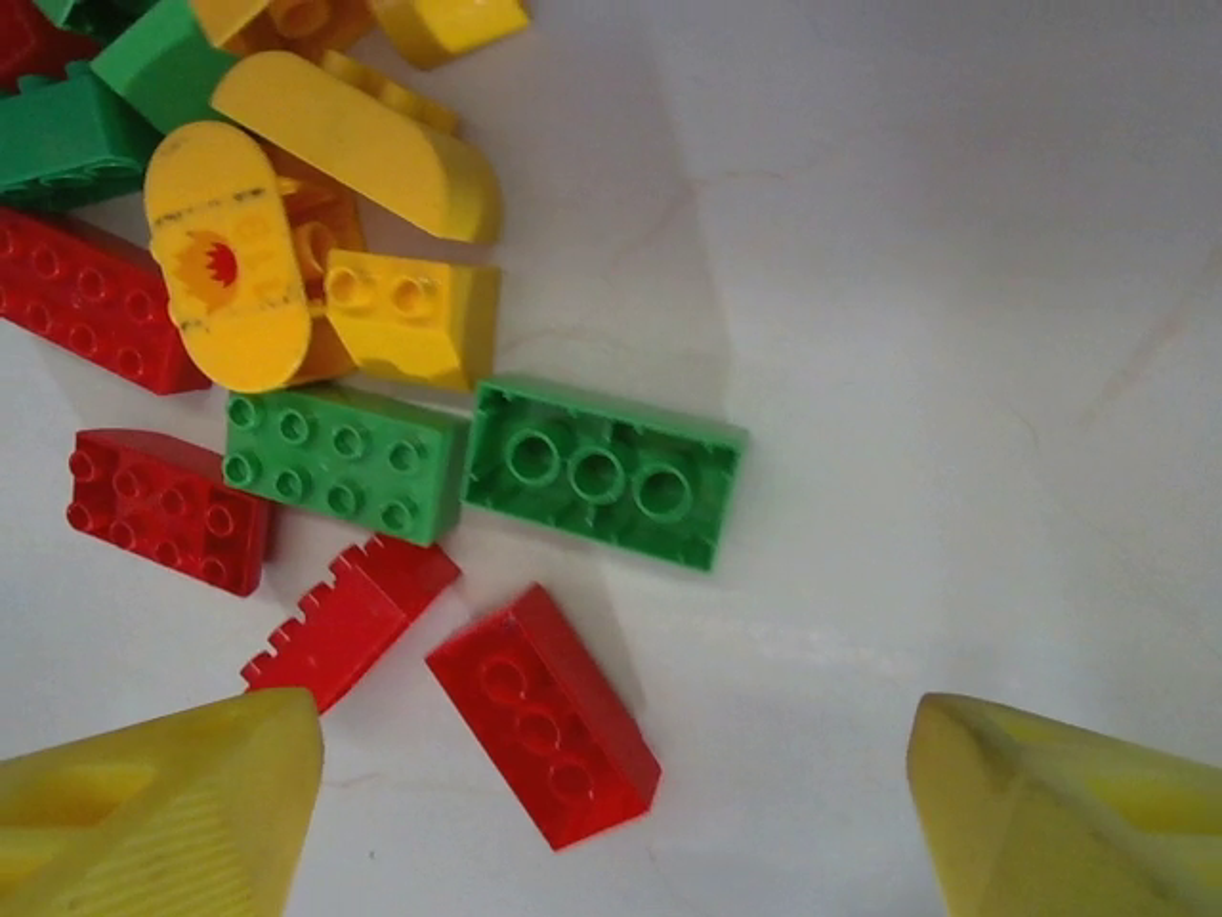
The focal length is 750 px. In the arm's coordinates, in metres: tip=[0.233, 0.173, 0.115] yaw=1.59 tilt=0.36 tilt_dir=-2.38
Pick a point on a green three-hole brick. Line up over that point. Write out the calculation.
Green three-hole brick: at (604, 469)
Going straight down, the gripper lands at: (706, 535)
Gap right in the picture ≈ -0.026 m
Gap up in the picture ≈ 0.012 m
Picture right, in the arm's axes = (cos(yaw), sin(yaw)) = (cos(1.59), sin(1.59)) = (-0.019, 1.000)
Picture up, in the arm's axes = (-sin(yaw), cos(yaw)) = (-1.000, -0.019)
Move = gap right × picture right + gap up × picture up = -0.026 × (-0.019, 1.000) + 0.012 × (-1.000, -0.019) = (-0.012, -0.026) m
Goal = tip + move = (0.233, 0.173) + (-0.012, -0.026) = (0.221, 0.147) m
Distance to move = √((-0.012)² + (-0.026)²) = 0.029 m
Lined up to begin with (within 0.02 m)? 0.029 ≥ 0.02, so no
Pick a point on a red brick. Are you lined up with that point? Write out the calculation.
Red brick: at (543, 715)
Going straight down, the gripper lands at: (706, 535)
Gap right in the picture ≈ -0.041 m
Gap up in the picture ≈ -0.053 m
Picture right, in the arm's axes = (cos(yaw), sin(yaw)) = (cos(1.59), sin(1.59)) = (-0.019, 1.000)
Picture up, in the arm's axes = (-sin(yaw), cos(yaw)) = (-1.000, -0.019)
Move = gap right × picture right + gap up × picture up = -0.041 × (-0.019, 1.000) + (-0.053) × (-1.000, -0.019) = (0.054, -0.040) m
Goal = tip + move = (0.233, 0.173) + (0.054, -0.040) = (0.287, 0.133) m
Distance to move = √(0.054² + (-0.040)²) = 0.067 m
Lined up (within 0.02 m)? 0.067 ≥ 0.02, so no
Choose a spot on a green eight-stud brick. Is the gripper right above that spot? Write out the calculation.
Green eight-stud brick: at (342, 463)
Going straight down, the gripper lands at: (706, 535)
Gap right in the picture ≈ -0.095 m
Gap up in the picture ≈ 0.011 m
Picture right, in the arm's axes = (cos(yaw), sin(yaw)) = (cos(1.59), sin(1.59)) = (-0.019, 1.000)
Picture up, in the arm's axes = (-sin(yaw), cos(yaw)) = (-1.000, -0.019)
Move = gap right × picture right + gap up × picture up = -0.095 × (-0.019, 1.000) + 0.011 × (-1.000, -0.019) = (-0.009, -0.095) m
Goal = tip + move = (0.233, 0.173) + (-0.009, -0.095) = (0.224, 0.078) m
Distance to move = √((-0.009)² + (-0.095)²) = 0.095 m
Lined up (within 0.02 m)? 0.095 ≥ 0.02, so no
